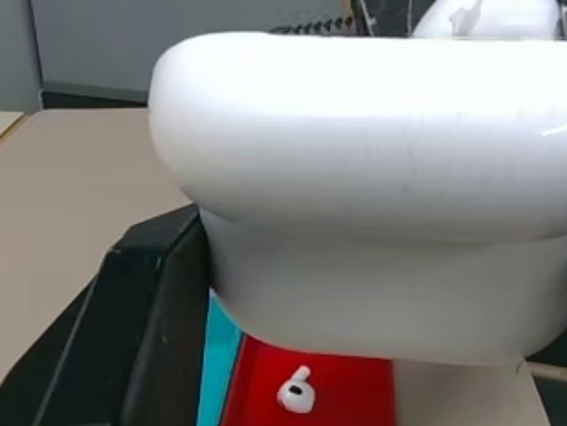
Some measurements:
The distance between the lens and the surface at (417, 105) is 72 millimetres.
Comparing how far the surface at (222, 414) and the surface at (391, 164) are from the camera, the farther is the surface at (222, 414).
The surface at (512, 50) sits 73 millimetres from the camera.
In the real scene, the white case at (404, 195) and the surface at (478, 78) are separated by 14 millimetres, point to point.
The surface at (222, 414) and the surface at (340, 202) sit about 238 millimetres from each other.
